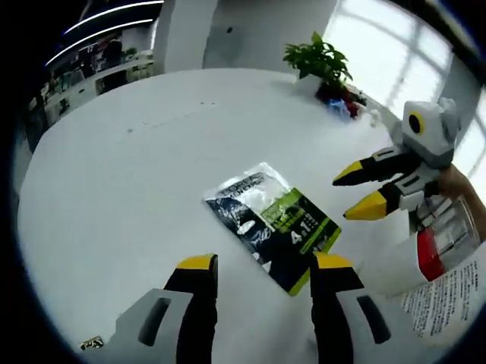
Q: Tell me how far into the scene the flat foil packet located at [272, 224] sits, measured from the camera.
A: Approximately 186 millimeters.
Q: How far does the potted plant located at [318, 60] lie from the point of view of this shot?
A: Approximately 539 millimeters.
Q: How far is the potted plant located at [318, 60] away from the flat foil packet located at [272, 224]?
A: Approximately 768 millimeters.
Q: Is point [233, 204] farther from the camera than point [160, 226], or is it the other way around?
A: Point [233, 204].
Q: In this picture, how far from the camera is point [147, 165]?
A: Approximately 196 millimeters.
